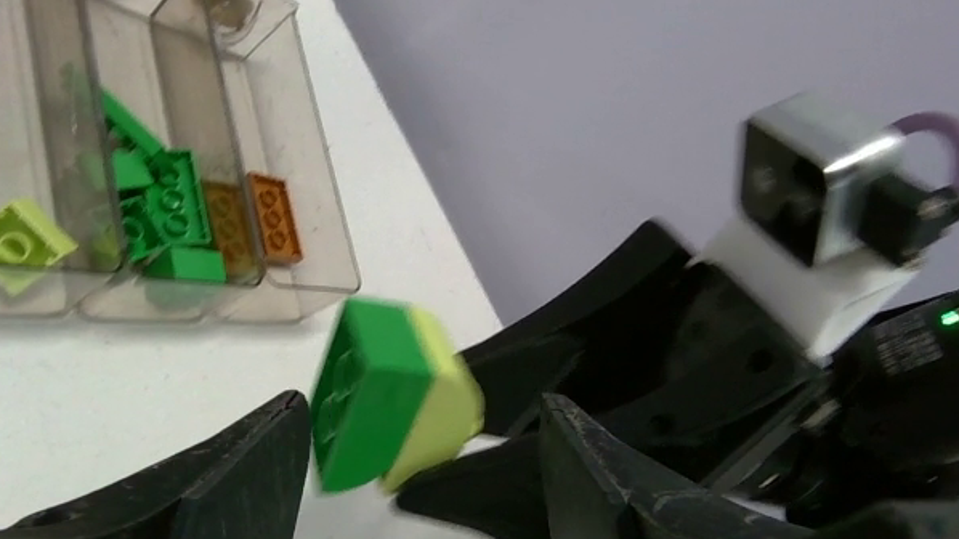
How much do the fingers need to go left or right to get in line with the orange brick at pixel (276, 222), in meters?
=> left by 0.117 m
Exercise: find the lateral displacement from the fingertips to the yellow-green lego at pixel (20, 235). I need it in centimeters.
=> left by 19.4 cm
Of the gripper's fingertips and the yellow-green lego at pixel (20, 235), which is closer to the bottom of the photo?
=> the gripper's fingertips
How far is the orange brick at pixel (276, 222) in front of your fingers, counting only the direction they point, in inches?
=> ~10.5 in
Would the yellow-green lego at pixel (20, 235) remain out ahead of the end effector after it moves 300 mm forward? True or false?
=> false
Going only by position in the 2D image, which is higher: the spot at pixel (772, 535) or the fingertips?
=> the fingertips
